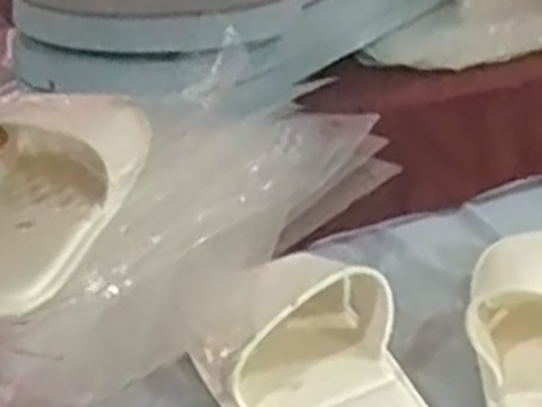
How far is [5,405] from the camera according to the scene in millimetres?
563

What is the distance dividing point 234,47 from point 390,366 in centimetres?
38.8

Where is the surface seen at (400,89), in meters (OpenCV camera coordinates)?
(0.129, -0.112, 0.980)

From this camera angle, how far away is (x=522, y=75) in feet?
3.320

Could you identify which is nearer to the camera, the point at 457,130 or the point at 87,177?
the point at 87,177

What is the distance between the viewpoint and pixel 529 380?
0.591m

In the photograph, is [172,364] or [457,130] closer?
[172,364]

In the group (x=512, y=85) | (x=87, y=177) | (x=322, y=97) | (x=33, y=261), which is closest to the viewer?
(x=33, y=261)

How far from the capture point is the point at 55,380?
0.584 m

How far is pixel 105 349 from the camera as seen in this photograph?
0.604 metres

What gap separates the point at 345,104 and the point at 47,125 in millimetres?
314

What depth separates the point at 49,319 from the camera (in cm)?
58.6

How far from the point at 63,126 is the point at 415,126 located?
0.361 metres

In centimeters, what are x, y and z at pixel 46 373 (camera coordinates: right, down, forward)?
(-13.0, 9.8, 58.3)

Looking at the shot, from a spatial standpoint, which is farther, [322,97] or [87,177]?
[322,97]

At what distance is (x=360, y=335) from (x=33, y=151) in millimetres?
260

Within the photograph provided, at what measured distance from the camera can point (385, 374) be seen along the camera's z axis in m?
0.588

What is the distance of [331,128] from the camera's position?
34.07 inches

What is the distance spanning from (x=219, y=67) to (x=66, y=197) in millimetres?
244

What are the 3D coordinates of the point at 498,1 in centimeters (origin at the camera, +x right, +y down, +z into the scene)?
(28.7, -25.5, 124.7)

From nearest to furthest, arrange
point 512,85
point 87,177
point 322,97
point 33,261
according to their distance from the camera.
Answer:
1. point 33,261
2. point 87,177
3. point 322,97
4. point 512,85

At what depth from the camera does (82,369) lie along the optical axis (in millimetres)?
592

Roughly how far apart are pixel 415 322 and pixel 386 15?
0.556 metres
